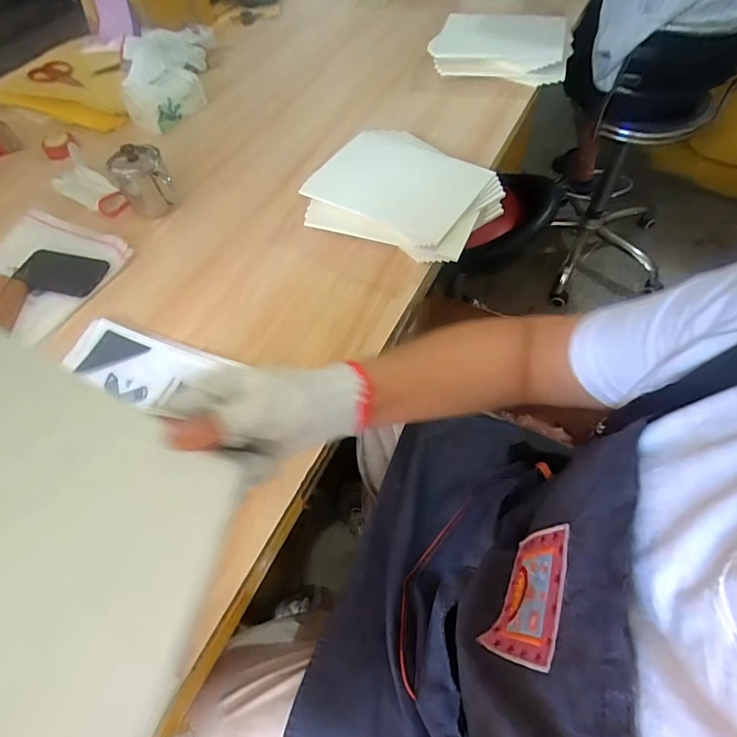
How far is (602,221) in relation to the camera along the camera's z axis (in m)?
1.603

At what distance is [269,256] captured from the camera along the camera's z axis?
73.3 centimetres

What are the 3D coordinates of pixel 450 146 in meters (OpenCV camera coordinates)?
(0.193, -0.522, 1.030)

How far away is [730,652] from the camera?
169 millimetres

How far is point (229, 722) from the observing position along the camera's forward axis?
487mm

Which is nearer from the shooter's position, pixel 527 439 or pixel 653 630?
pixel 653 630

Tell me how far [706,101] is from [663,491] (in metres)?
1.281

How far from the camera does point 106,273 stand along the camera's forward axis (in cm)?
69.6

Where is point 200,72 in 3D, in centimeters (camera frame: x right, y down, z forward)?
(-37.9, -66.9, 98.4)

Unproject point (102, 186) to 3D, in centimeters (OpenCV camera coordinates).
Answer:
(-47.3, -32.5, 78.2)

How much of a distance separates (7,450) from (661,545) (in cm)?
72.3

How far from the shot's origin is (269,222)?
759 millimetres

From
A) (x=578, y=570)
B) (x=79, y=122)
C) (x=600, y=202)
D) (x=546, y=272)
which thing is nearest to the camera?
(x=578, y=570)

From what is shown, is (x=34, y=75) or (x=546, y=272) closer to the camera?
(x=34, y=75)

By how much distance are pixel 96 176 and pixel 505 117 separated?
794 mm

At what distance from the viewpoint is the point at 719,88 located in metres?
1.035

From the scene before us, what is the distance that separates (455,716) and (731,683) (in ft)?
0.972

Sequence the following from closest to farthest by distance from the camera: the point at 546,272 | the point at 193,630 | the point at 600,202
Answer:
the point at 193,630
the point at 600,202
the point at 546,272

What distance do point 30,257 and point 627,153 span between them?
1691 millimetres

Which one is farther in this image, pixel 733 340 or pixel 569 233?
pixel 569 233

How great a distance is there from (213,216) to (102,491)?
0.485 m

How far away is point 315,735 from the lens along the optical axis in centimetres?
46.3

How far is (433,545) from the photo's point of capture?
0.560 meters
